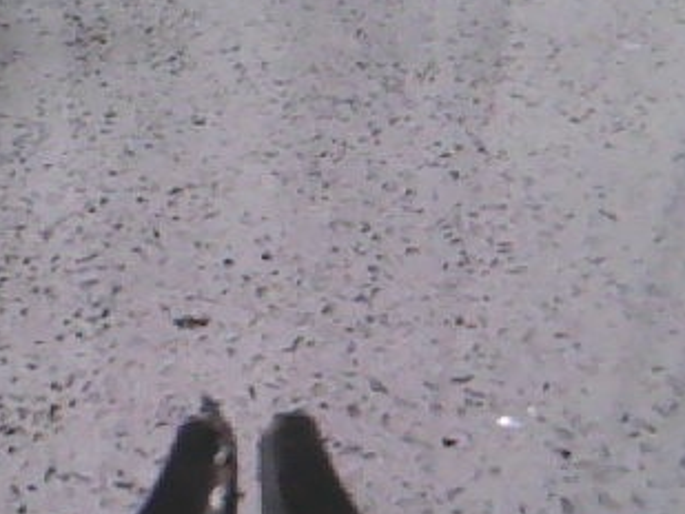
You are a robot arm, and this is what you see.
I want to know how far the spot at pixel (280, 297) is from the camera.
199 mm

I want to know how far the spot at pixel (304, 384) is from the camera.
183 mm

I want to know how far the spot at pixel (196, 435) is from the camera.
107 mm

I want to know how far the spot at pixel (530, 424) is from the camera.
179 mm

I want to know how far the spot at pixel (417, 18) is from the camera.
286 mm

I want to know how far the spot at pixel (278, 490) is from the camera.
95 mm

